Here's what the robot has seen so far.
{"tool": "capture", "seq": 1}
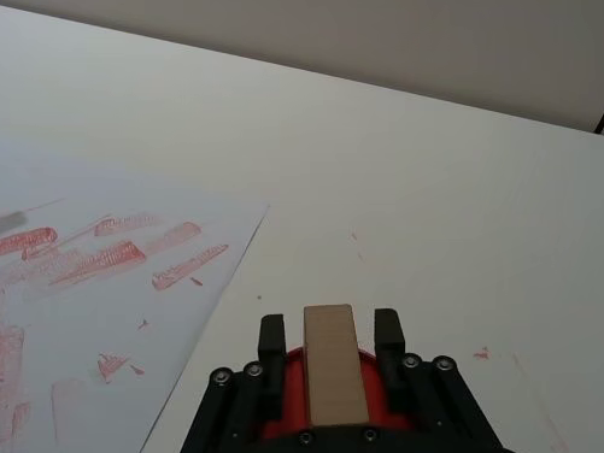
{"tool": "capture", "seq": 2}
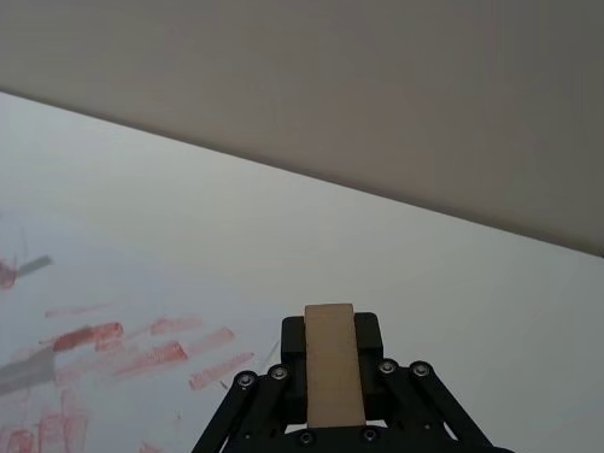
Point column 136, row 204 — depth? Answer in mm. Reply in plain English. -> Point column 136, row 204 sits 407 mm from the camera.
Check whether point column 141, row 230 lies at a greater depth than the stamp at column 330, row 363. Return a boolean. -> true
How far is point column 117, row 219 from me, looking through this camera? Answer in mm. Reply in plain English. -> The range from the camera to point column 117, row 219 is 392 mm.
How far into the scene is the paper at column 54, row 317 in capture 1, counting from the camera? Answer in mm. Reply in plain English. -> From the lens, the paper at column 54, row 317 in capture 1 is about 228 mm away.
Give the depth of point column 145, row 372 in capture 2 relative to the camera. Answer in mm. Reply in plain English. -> Point column 145, row 372 in capture 2 sits 299 mm from the camera.
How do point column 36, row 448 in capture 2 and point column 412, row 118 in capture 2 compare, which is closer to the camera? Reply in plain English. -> Looking at point column 36, row 448 in capture 2 and point column 412, row 118 in capture 2, the camera sits closer to point column 36, row 448 in capture 2.
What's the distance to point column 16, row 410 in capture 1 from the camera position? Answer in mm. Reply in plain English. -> Seen from the camera, point column 16, row 410 in capture 1 lies at a depth of 200 mm.
